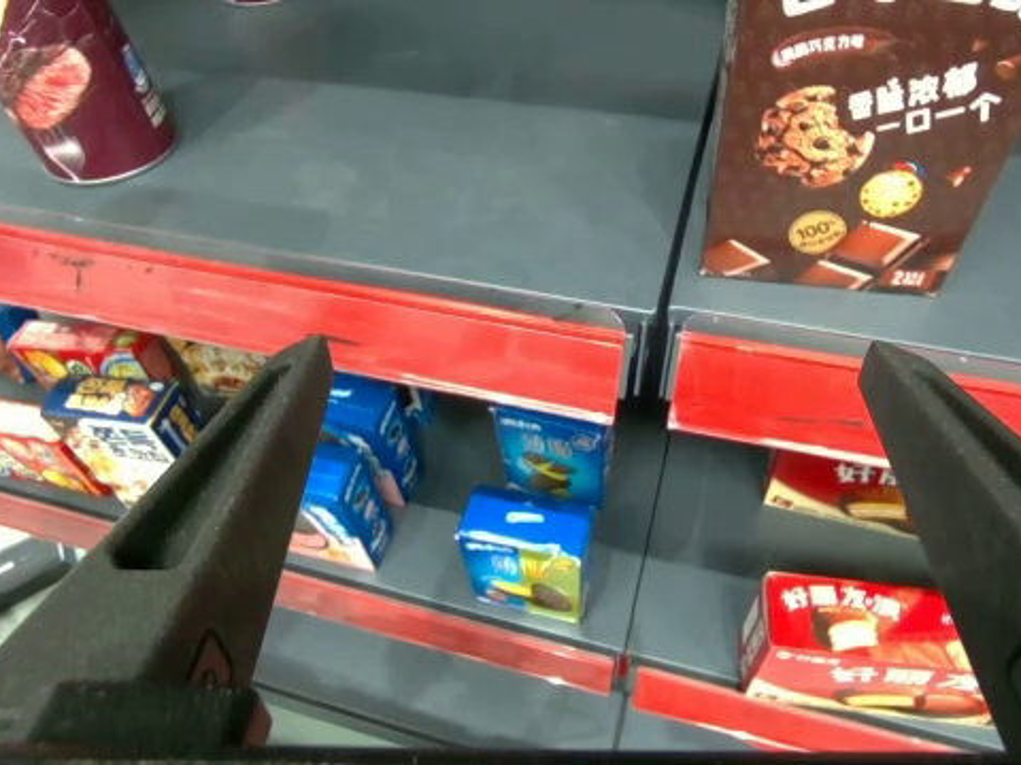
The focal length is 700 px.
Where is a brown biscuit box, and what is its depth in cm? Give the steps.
Pixel: (879, 94)
Edge pixels: (719, 120), (1011, 149)
Apparent span = √((1011 − 719)² + (149 − 120)²) = 293 px
Physical span ≈ 9.8 cm
Depth = focal length × physical span / apparent span = 700 × 9.8 / 293 = 23.4 cm
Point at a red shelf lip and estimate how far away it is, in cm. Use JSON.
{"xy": [528, 655], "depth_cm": 62.3}
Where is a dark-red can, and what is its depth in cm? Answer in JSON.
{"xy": [71, 83], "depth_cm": 31.5}
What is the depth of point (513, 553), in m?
0.546
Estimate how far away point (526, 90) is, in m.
0.388
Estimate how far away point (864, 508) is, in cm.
64.2
